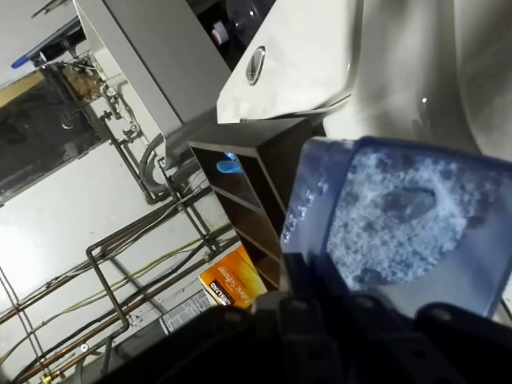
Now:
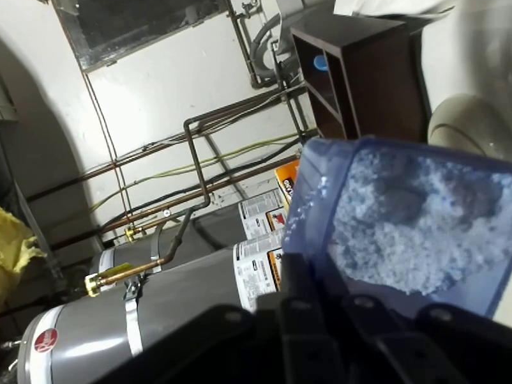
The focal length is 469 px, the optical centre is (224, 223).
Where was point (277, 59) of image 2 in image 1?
[166, 174]
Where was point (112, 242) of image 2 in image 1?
out of view
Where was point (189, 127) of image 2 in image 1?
[92, 254]
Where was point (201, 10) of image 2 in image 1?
[83, 143]
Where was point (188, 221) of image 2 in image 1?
[110, 350]
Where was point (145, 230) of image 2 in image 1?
[64, 373]
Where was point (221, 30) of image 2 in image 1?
[107, 158]
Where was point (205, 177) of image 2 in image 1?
[119, 300]
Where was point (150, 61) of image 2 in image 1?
[40, 198]
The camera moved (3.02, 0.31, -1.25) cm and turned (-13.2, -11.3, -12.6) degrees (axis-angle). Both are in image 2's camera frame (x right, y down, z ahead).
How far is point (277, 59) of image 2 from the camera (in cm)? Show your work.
Same point in image 1: (166, 174)
Lens distortion: small
With the camera's turn undone = (166, 174) rotated by (13.2, 11.3, 12.6) degrees = (283, 59)
Disparity in x = 283 - 277 = 6 px, too small to triangulate
Estimated depth ≈ 250.1 cm
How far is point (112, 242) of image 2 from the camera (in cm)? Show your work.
Same point in image 1: out of view, so can't triangulate
Estimated depth ≈ 293.8 cm
